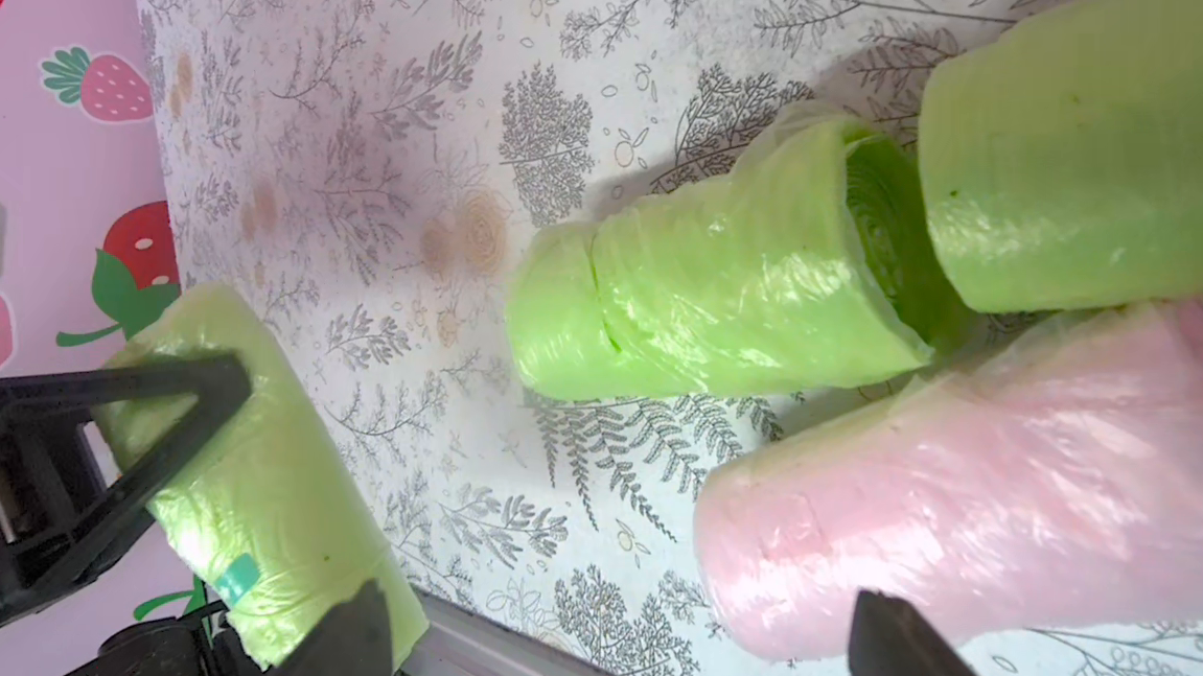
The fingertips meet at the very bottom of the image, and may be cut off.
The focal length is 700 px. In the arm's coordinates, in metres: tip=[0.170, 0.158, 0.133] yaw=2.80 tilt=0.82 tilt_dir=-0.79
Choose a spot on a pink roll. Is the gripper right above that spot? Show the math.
Pink roll: pixel (1035, 481)
Going straight down, the gripper lands at: (890, 446)
Error right in the picture ≈ 0.030 m
Error up in the picture ≈ 0.004 m
Picture right, in the arm's axes = (cos(yaw), sin(yaw)) = (cos(2.80), sin(2.80)) = (-0.942, 0.335)
Picture up, in the arm's axes = (-sin(yaw), cos(yaw)) = (-0.335, -0.942)
Move = error right * picture right + error up * picture up = 0.030 * (-0.942, 0.335) + 0.004 * (-0.335, -0.942) = (-0.030, 0.006) m
New position = tip + move = (0.170, 0.158) + (-0.030, 0.006) = (0.140, 0.164) m
Length of the move = sqrt((-0.030)^2 + 0.006^2) = 0.031 m
Lined up (within 0.02 m)? 0.031 >= 0.02, so no
